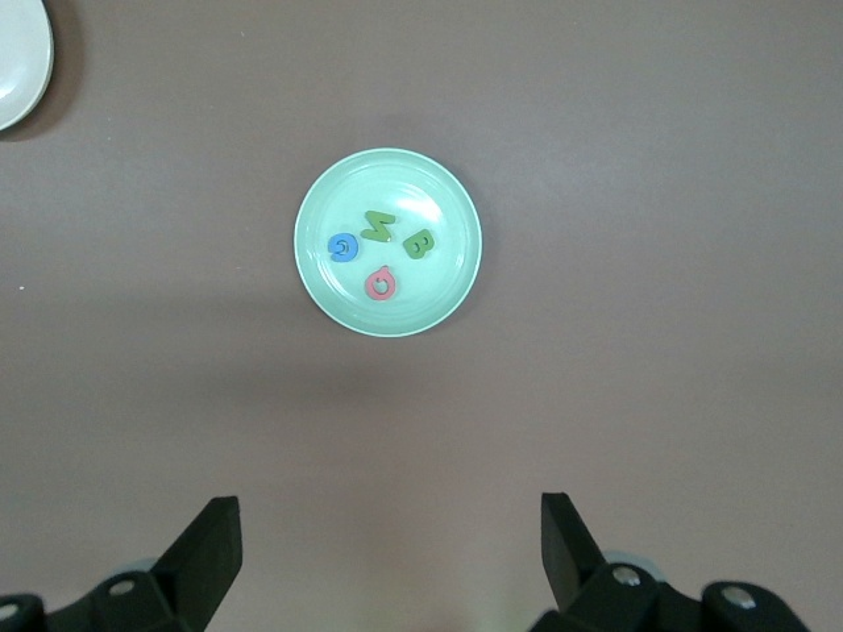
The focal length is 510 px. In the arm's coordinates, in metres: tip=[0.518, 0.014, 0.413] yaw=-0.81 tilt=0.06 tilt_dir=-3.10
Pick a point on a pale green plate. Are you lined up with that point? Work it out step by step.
Pale green plate: at (441, 282)
Spot straight below the gripper: (426, 312)
Gap right in the image ≈ 0.017 m
Gap up in the image ≈ 0.032 m
Image right, in the arm's axes = (cos(yaw), sin(yaw)) = (cos(-0.81), sin(-0.81)) = (0.689, -0.724)
Image up, in the arm's axes = (-sin(yaw), cos(yaw)) = (0.724, 0.689)
Move = gap right · image right + gap up · image up = 0.017 · (0.689, -0.724) + 0.032 · (0.724, 0.689) = (0.035, 0.010) m
Goal = tip + move = (0.518, 0.014) + (0.035, 0.010) = (0.553, 0.024) m
Length of the move = √(0.035² + 0.010²) = 0.036 m
Lined up (within 0.02 m)? 0.036 ≥ 0.02, so no
